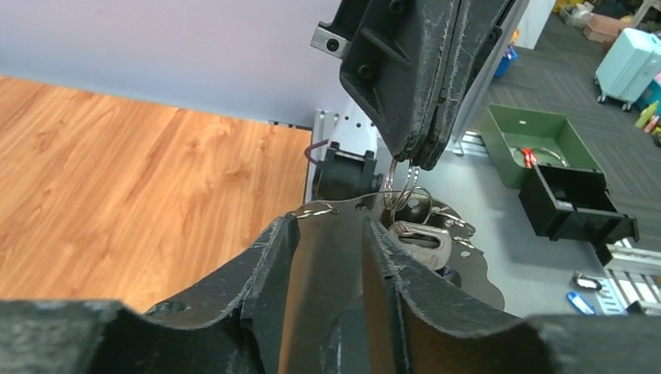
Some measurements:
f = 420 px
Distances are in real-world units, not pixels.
spatial distance the spot at x=595, y=68 to the spot at x=278, y=142	4.0 meters.
spatial distance the spot at x=653, y=152 to the spot at x=566, y=114	0.6 meters.
spatial distance the spot at x=640, y=139 to the spot at x=186, y=53	3.2 meters.
the spot at x=566, y=114 depth (from camera)	3.0 meters.
measured depth of the spot at x=278, y=142	0.8 meters.
